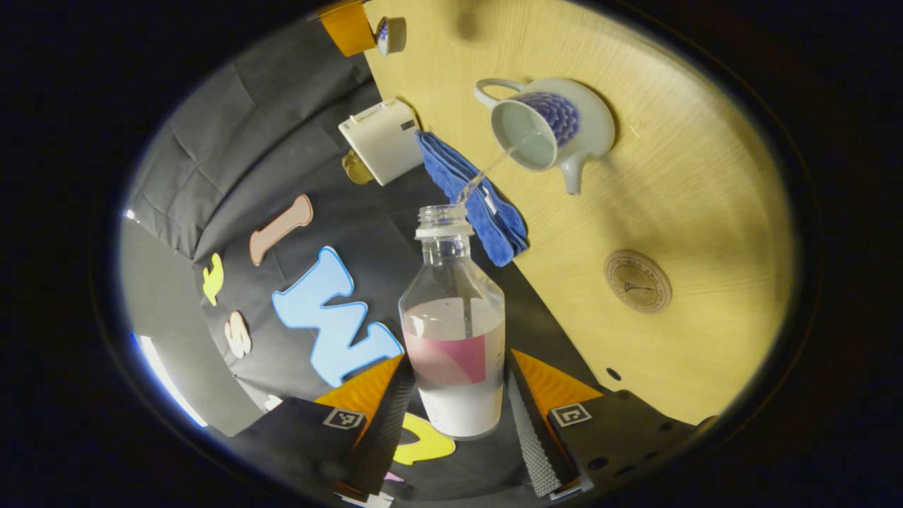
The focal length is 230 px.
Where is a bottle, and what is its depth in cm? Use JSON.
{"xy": [453, 298], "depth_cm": 10.3}
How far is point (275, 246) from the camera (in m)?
0.56
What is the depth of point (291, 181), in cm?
59.8
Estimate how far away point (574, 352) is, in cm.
50.3
